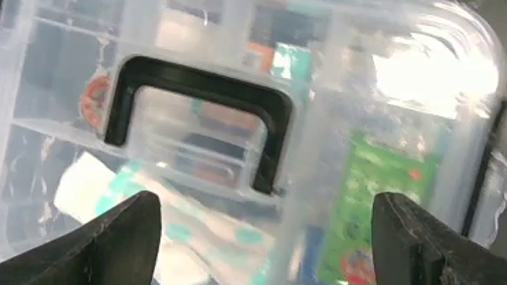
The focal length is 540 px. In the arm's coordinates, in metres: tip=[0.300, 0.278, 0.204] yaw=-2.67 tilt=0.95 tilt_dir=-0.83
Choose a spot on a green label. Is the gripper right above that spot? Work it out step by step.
Green label: at (377, 170)
Going straight down, the gripper lands at: (322, 187)
Error right in the picture ≈ 0.022 m
Error up in the picture ≈ 0.007 m
Picture right, in the arm's axes = (cos(yaw), sin(yaw)) = (cos(-2.67), sin(-2.67)) = (-0.891, -0.454)
Picture up, in the arm's axes = (-sin(yaw), cos(yaw)) = (0.454, -0.891)
Move = error right × picture right + error up × picture up = 0.022 × (-0.891, -0.454) + 0.007 × (0.454, -0.891) = (-0.016, -0.016) m
Target = tip + move = (0.300, 0.278) + (-0.016, -0.016) = (0.284, 0.262) m
Length of the move = √((-0.016)² + (-0.016)²) = 0.023 m
Lined up (within 0.02 m)? 0.023 ≥ 0.02, so no
